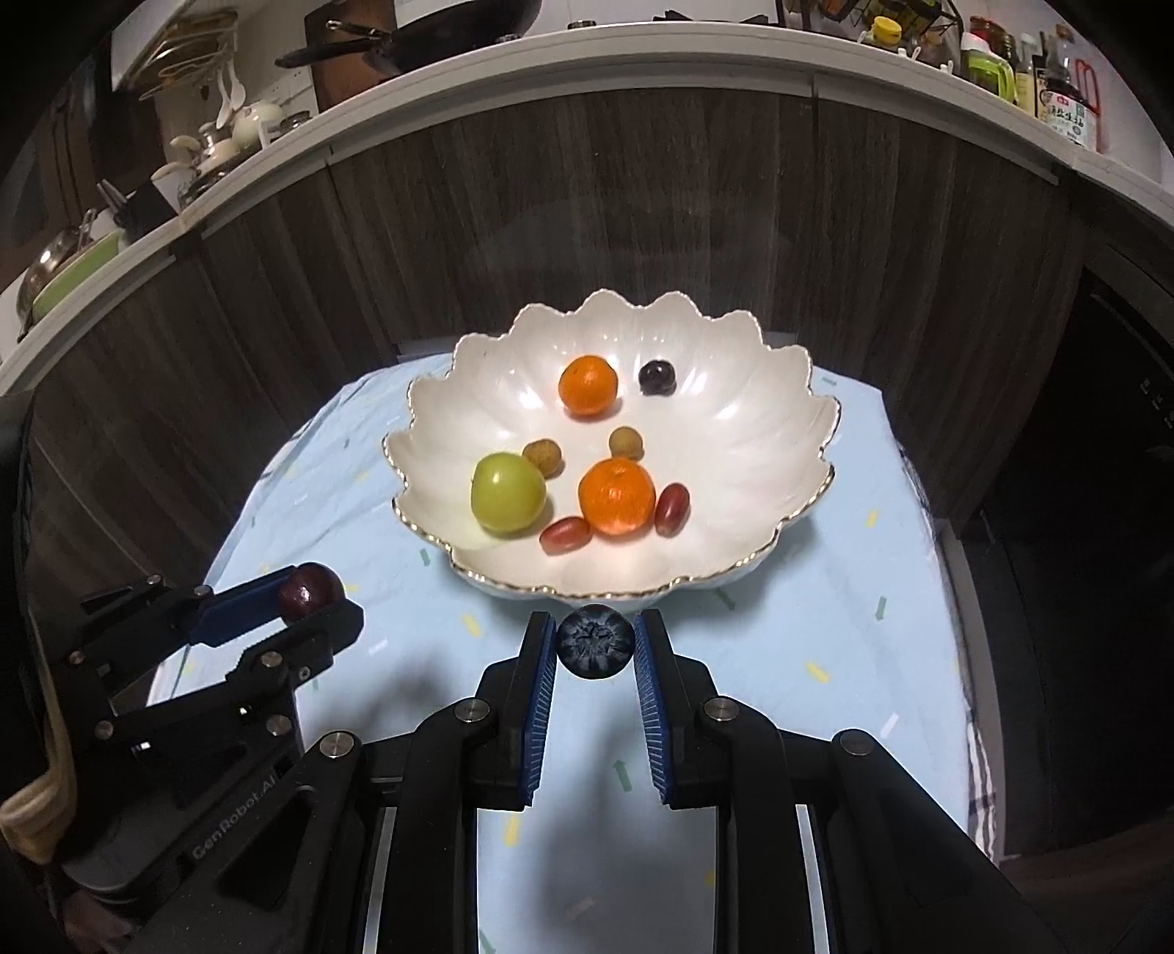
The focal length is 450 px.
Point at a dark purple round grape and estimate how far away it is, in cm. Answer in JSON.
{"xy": [593, 641], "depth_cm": 11.5}
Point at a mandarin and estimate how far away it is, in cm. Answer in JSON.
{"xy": [617, 494], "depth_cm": 25.1}
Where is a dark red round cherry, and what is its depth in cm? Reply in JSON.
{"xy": [312, 588], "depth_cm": 14.1}
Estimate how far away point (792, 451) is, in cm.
26.0
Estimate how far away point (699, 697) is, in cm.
8.6
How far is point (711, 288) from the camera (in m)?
0.484
